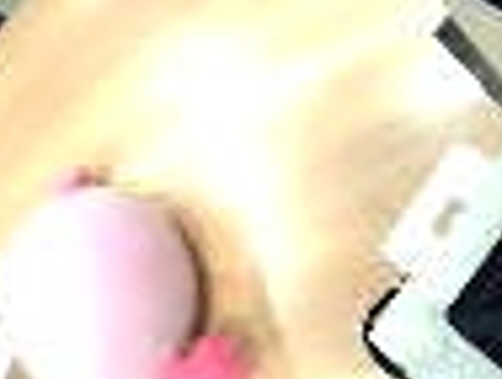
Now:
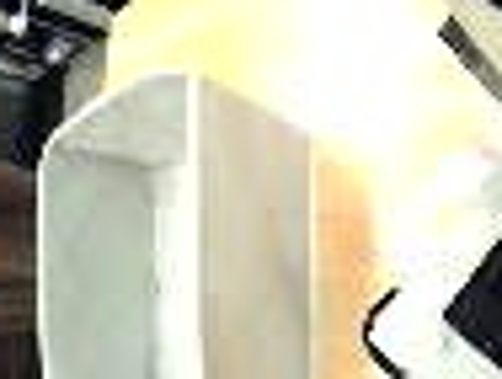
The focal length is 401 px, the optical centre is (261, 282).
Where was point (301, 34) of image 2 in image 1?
out of view
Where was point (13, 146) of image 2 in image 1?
out of view
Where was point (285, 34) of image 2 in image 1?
out of view
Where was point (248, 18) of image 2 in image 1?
out of view
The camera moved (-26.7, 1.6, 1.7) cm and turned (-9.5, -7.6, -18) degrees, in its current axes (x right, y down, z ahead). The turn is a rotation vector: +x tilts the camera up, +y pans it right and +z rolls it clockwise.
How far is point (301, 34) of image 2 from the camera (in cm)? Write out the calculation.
Same point in image 1: out of view, so can't triangulate
Depth by eye ≈ 38.0 cm
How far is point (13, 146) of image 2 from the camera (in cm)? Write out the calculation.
Same point in image 1: out of view, so can't triangulate
Depth by eye ≈ 218.6 cm
